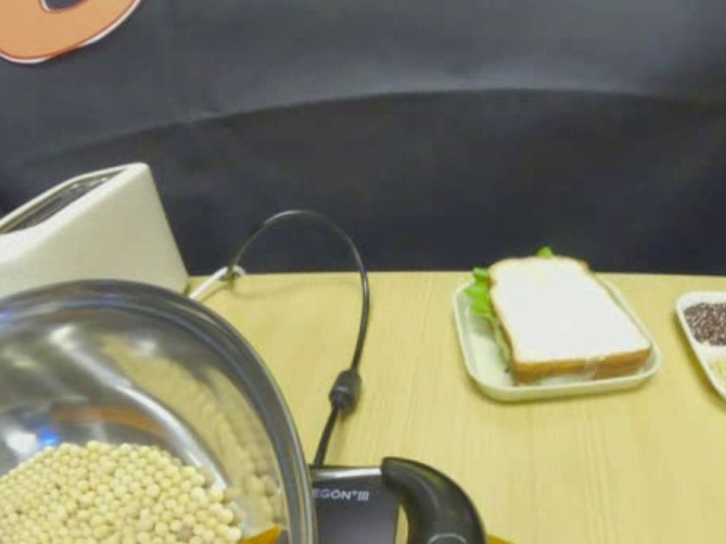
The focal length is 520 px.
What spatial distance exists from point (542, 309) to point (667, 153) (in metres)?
0.331

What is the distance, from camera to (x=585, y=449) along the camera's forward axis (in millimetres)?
289

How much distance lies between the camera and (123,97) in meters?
0.574

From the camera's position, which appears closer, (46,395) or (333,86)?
(46,395)

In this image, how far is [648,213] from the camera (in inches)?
21.99

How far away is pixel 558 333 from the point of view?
35.2 centimetres

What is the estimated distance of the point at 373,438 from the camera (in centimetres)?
32.6

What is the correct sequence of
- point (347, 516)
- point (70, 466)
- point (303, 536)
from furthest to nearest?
point (70, 466)
point (347, 516)
point (303, 536)

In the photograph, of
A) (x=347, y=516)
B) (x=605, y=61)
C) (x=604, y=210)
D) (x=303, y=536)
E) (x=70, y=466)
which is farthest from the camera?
(x=604, y=210)

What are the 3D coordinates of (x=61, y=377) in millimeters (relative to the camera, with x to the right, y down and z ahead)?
(-170, 61, 246)

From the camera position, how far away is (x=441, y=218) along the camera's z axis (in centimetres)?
61.1

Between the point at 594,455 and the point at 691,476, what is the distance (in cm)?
6.9

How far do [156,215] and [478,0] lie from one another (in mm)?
435

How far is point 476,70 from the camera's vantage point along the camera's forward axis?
52.7cm

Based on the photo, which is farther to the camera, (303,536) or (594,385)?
(594,385)

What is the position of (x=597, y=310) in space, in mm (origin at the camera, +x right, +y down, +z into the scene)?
(182, 30, 368)

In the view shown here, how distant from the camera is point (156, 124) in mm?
593

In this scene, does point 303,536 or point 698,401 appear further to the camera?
point 698,401

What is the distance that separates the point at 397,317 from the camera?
1.490 ft

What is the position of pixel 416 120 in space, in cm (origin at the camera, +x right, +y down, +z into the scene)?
(5.9, -19.8, 56.2)

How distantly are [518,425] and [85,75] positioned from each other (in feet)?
2.185

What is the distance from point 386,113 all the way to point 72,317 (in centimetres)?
43.6

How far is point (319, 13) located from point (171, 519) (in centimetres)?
56.9
